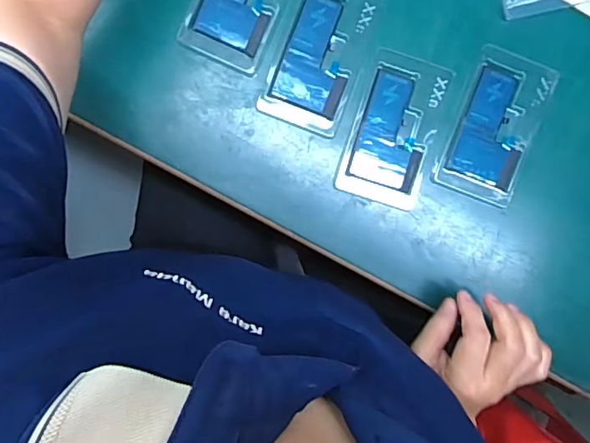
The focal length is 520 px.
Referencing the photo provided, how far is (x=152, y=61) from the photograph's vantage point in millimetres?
460

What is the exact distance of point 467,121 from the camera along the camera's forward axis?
0.46m

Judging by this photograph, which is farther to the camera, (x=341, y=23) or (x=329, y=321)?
(x=341, y=23)

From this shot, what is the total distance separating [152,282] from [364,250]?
24.6 cm

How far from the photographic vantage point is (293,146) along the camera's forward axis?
1.527ft

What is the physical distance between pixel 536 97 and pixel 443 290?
18.8 cm

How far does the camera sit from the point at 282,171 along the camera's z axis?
0.47 meters

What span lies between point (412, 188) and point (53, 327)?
13.02 inches

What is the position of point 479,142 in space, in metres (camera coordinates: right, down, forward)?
(0.163, -0.069, 0.461)

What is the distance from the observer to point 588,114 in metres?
0.47

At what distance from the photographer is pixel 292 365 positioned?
0.820 feet

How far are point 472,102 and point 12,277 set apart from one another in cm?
38.9

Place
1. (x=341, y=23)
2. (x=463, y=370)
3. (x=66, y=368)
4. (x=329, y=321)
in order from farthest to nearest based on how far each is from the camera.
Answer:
(x=341, y=23) → (x=463, y=370) → (x=329, y=321) → (x=66, y=368)

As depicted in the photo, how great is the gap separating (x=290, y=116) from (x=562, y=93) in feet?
0.79

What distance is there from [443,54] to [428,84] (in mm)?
31

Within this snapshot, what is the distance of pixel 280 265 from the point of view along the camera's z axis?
0.58m

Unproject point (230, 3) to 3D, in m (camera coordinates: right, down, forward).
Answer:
(-0.055, -0.187, 0.451)

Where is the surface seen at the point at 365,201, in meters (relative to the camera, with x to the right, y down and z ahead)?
(0.063, -0.018, 0.469)

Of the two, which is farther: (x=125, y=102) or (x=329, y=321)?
(x=125, y=102)

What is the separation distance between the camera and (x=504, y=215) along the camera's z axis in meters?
0.47

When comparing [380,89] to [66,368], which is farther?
[380,89]

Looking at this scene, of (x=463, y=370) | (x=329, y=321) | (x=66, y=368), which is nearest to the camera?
(x=66, y=368)

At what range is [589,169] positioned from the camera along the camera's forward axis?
47.4 cm
